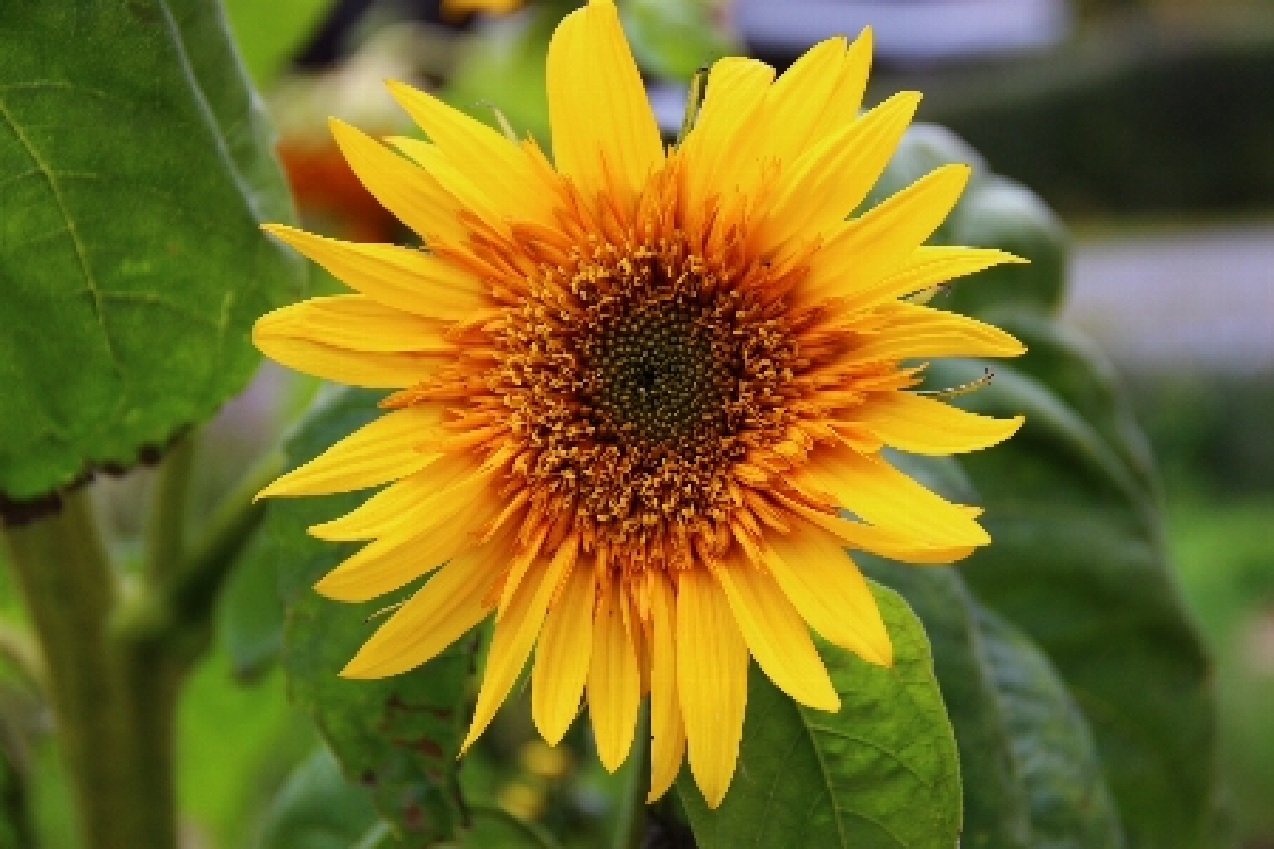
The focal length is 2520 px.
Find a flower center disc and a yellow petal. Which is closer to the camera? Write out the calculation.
Flower center disc: pixel (661, 377), depth: about 47.8 cm
Yellow petal: pixel (709, 680), depth: about 43.1 cm
Compare the depths: 43.1 < 47.8
Answer: yellow petal
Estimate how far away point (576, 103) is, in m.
0.436
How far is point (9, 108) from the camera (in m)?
0.447
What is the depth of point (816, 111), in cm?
43.1
